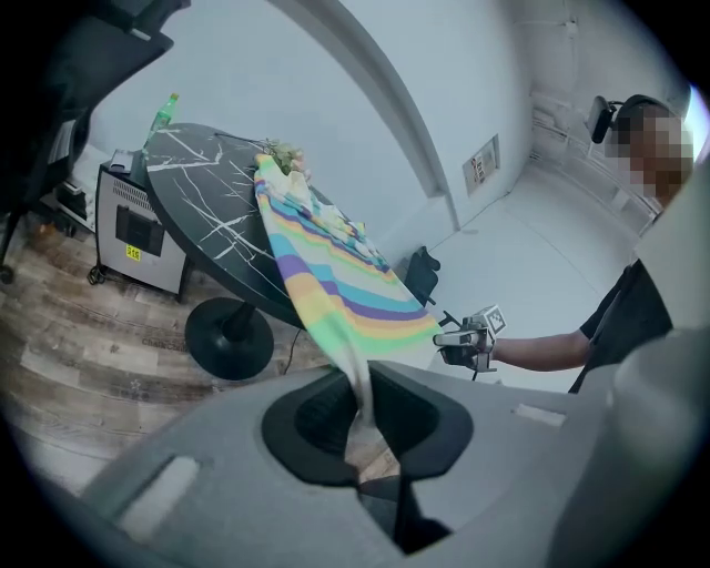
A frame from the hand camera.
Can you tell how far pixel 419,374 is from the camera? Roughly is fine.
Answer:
8 cm
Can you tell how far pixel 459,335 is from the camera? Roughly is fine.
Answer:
34 cm
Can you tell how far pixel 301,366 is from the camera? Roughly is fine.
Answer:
85 cm
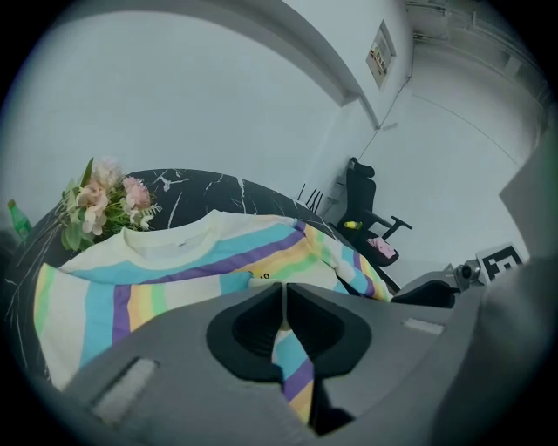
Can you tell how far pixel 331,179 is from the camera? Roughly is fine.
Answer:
131 cm
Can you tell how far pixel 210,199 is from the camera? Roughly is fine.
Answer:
29 cm
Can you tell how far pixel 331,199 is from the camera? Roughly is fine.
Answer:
159 cm
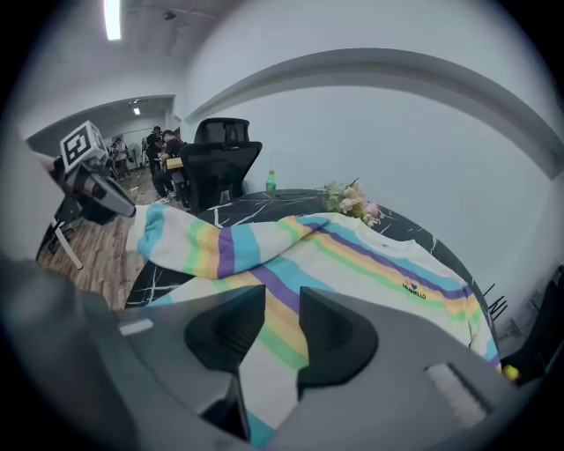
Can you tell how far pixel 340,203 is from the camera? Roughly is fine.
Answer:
33 cm
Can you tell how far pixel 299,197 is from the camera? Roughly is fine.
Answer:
46 cm
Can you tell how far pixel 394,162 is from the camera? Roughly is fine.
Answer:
56 cm
